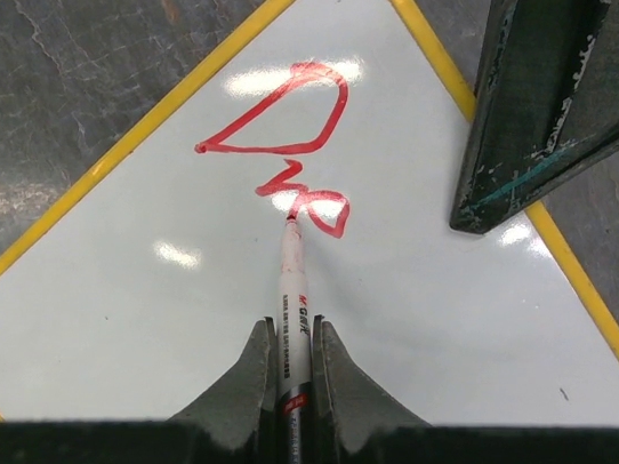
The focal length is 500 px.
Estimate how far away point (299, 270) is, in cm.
16.2
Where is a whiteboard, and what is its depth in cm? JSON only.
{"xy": [96, 328], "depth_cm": 22.4}
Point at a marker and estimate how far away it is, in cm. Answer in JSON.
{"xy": [295, 328], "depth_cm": 12.6}
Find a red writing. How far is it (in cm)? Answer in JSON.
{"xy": [308, 73], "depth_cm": 16.8}
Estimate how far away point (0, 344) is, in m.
0.240
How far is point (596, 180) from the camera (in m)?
0.440
